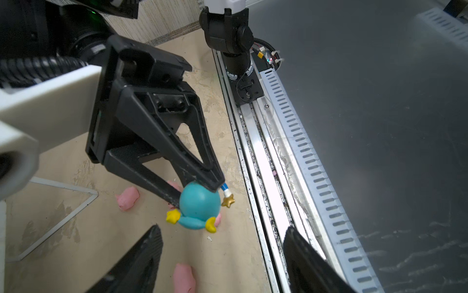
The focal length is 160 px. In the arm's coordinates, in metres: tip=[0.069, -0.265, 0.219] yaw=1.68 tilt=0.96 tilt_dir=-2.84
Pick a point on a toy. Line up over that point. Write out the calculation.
Toy: at (200, 203)
Where the gripper would land: (256, 232)
Error right in the picture ≈ -0.014 m
Error up in the picture ≈ 0.018 m
Picture right, in the arm's axes = (cos(yaw), sin(yaw)) = (cos(1.68), sin(1.68)) = (-0.109, 0.994)
Picture up, in the arm's axes = (-sin(yaw), cos(yaw)) = (-0.994, -0.109)
Move = error right × picture right + error up × picture up = -0.014 × (-0.109, 0.994) + 0.018 × (-0.994, -0.109) = (-0.016, -0.016) m
Target = tip + move = (0.069, -0.265) + (-0.016, -0.016) = (0.053, -0.281) m
Length of the move = √((-0.016)² + (-0.016)²) = 0.023 m
Already lined up (within 0.02 m)? 0.023 ≥ 0.02, so no
